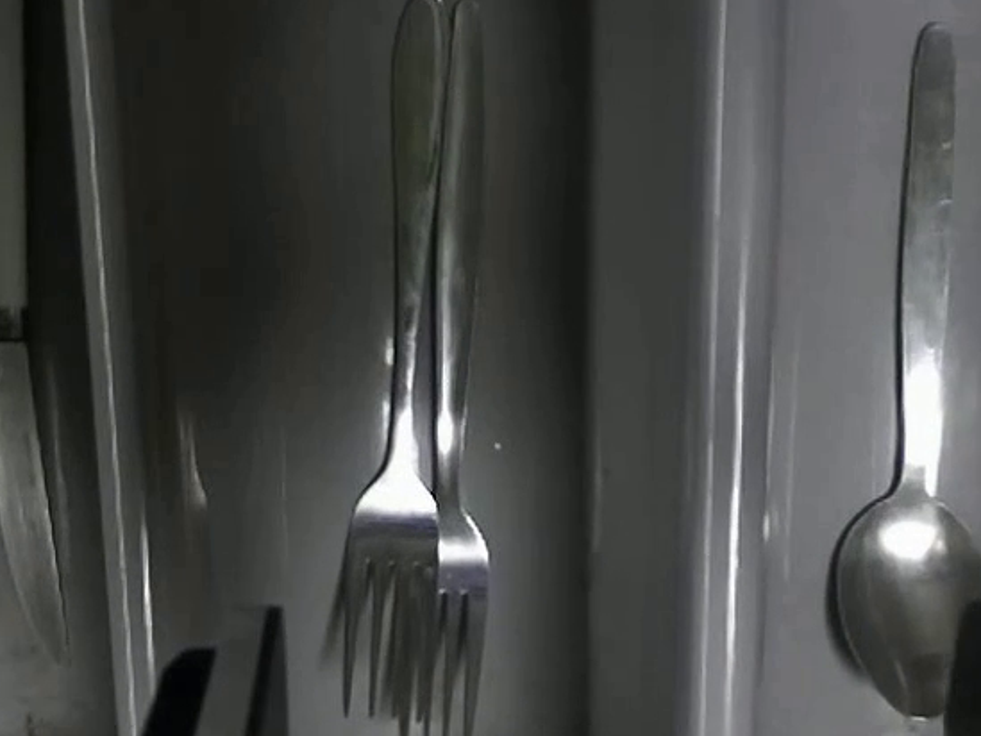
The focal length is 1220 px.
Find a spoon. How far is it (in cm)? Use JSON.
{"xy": [912, 576], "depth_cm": 33.1}
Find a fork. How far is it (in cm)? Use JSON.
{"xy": [395, 517], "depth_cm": 34.7}
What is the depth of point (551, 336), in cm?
33.3
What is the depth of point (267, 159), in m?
0.331
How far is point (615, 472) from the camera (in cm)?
32.6
